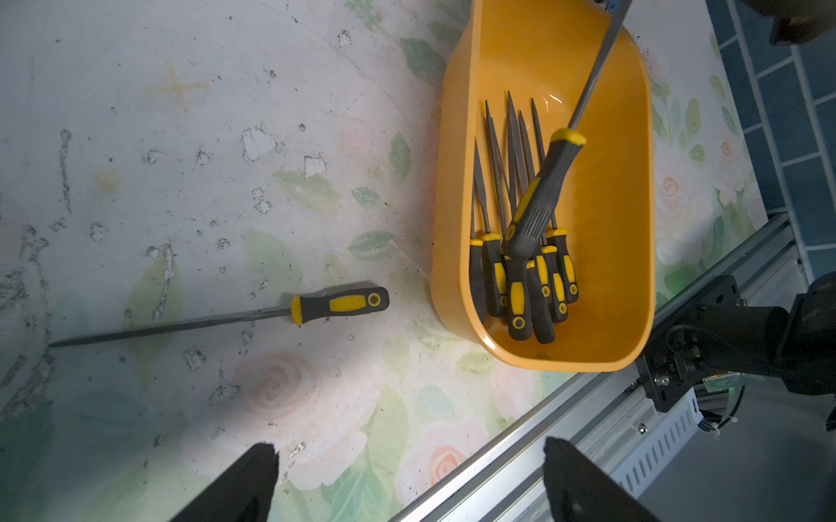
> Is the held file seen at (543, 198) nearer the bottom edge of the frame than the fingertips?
no
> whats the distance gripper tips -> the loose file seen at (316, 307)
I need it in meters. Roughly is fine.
0.11 meters
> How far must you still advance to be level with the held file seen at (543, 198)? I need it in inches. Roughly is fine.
5 inches
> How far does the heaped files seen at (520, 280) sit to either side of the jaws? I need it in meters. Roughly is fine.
right 0.08 meters
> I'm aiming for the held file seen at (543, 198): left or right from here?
right
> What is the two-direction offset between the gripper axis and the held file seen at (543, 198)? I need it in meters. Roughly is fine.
right 0.08 meters, up 0.04 meters
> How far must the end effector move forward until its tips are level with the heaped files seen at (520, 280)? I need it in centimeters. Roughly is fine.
13 centimeters
